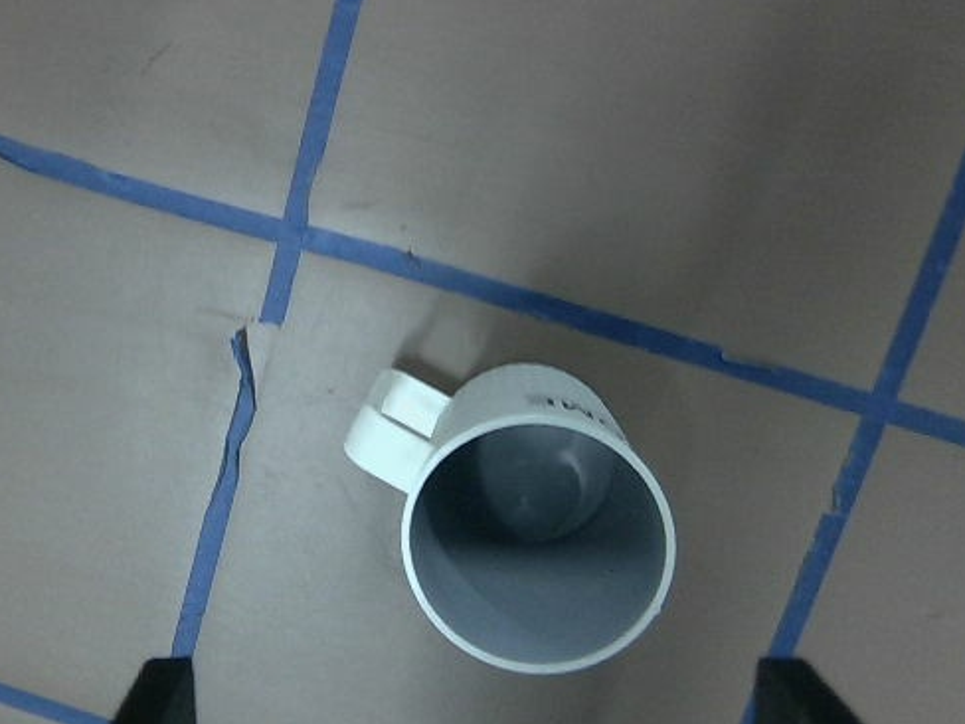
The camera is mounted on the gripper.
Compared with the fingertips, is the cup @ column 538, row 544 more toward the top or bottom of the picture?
top

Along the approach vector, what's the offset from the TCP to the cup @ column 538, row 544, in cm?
20.8 centimeters

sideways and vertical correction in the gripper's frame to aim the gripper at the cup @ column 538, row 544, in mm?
43 millimeters right and 44 millimeters down

